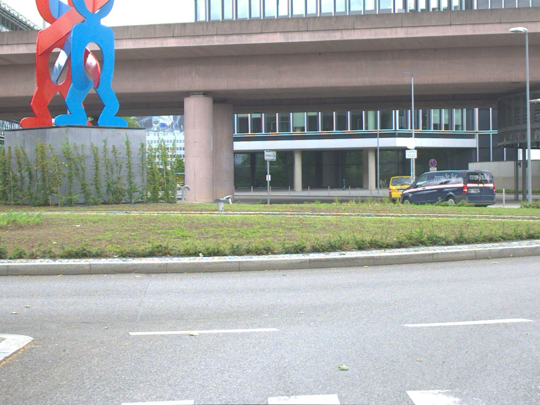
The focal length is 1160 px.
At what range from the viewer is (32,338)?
37.2 ft

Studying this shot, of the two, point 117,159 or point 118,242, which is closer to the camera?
point 118,242

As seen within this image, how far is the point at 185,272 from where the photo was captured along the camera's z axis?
61.2 ft

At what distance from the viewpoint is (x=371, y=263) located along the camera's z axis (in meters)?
19.7

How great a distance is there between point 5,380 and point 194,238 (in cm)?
1346

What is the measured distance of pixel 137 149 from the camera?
3518 centimetres

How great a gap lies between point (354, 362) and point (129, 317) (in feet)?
14.1

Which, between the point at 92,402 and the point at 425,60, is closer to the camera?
the point at 92,402

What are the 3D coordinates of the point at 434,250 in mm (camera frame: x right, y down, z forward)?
(3081, 886, 21654)

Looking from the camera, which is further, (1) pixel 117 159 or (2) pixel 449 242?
(1) pixel 117 159

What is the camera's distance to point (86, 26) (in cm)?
3601

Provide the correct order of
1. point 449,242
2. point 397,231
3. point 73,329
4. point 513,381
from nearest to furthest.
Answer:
point 513,381 → point 73,329 → point 449,242 → point 397,231

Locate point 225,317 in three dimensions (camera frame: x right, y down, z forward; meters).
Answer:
(-0.51, 1.33, 13.50)

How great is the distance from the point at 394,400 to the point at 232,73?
71.9m

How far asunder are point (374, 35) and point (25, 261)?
181 ft

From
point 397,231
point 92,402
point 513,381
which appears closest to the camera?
point 92,402

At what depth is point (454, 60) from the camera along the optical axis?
7519 cm

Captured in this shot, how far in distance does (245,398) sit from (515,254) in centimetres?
1399

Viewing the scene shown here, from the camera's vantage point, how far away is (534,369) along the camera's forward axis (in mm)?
9560

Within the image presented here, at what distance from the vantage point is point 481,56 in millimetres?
74731

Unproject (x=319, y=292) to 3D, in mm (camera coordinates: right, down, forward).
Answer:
(686, 1245, 16121)

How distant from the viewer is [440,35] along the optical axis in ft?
234

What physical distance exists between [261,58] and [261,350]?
69.0 m
